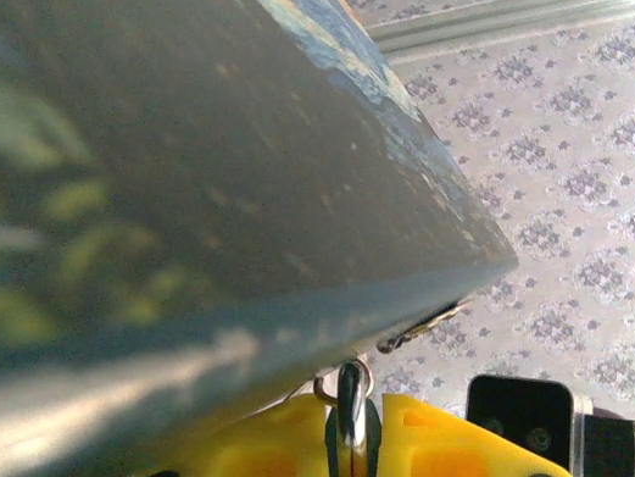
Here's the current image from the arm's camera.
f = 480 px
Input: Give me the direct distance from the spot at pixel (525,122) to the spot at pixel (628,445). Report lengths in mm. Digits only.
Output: 550
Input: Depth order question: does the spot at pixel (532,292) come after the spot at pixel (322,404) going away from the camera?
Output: Yes.
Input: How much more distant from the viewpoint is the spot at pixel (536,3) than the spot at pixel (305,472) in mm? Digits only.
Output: 564
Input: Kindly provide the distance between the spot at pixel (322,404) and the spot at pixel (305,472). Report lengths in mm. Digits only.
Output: 20
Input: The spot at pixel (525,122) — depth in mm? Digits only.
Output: 630
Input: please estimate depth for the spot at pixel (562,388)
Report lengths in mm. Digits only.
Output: 172
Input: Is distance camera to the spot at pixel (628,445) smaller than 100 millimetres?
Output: No.
